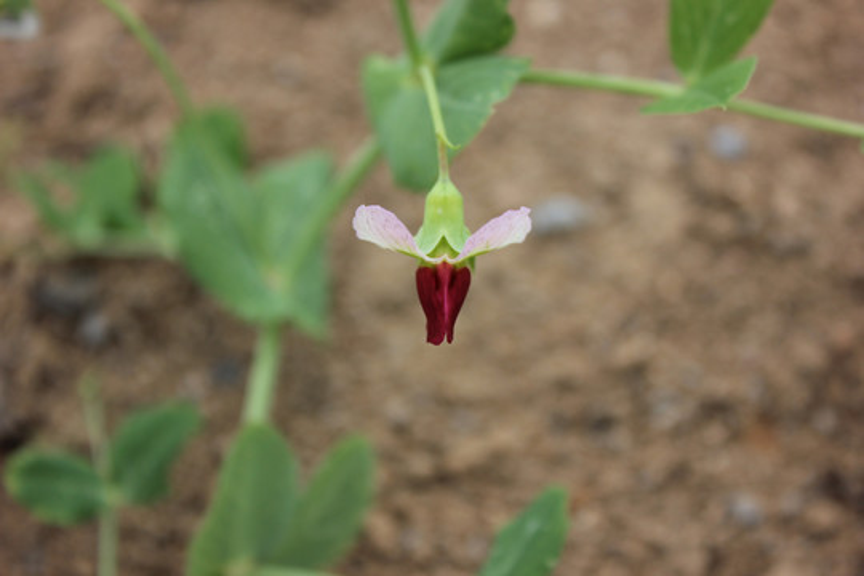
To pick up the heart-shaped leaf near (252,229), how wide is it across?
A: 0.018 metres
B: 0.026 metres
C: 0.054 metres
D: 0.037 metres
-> D
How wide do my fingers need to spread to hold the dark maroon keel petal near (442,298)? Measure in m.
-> 0.007 metres
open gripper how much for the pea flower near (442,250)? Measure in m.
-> 0.024 metres
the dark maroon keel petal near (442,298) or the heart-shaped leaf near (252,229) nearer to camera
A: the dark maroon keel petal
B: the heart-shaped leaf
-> A
